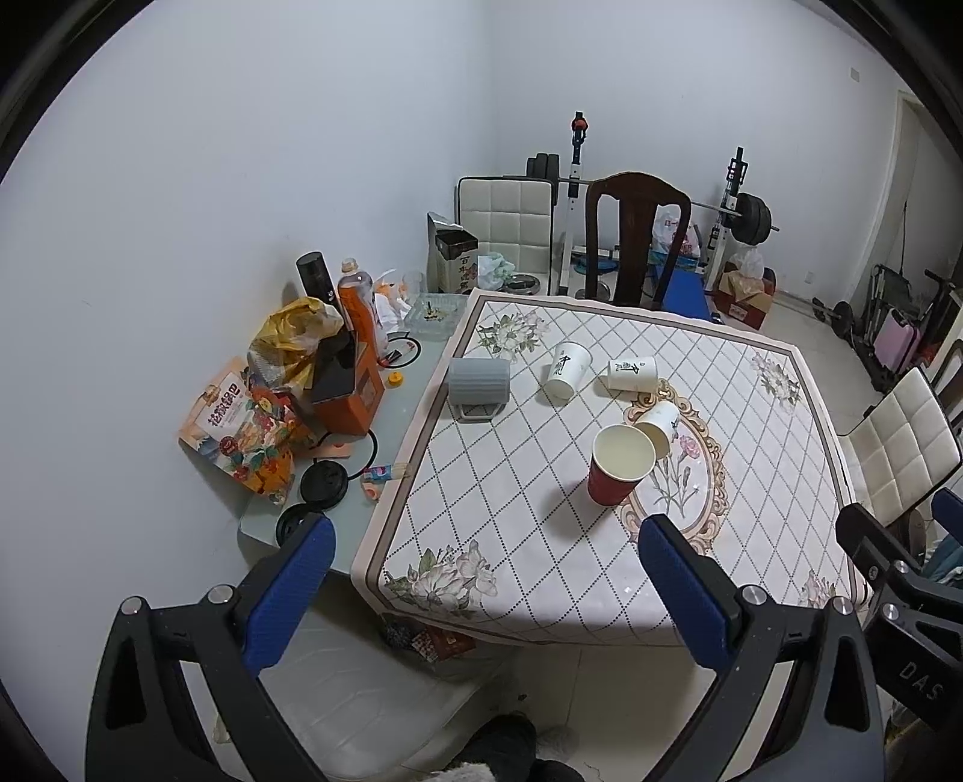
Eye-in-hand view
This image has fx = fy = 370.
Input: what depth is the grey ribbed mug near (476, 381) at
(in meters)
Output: 0.611 meters
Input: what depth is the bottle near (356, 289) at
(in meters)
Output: 0.626 meters
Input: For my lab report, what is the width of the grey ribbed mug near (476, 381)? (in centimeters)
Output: 10.3 centimeters
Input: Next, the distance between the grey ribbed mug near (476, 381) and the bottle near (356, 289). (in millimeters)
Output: 283 millimeters
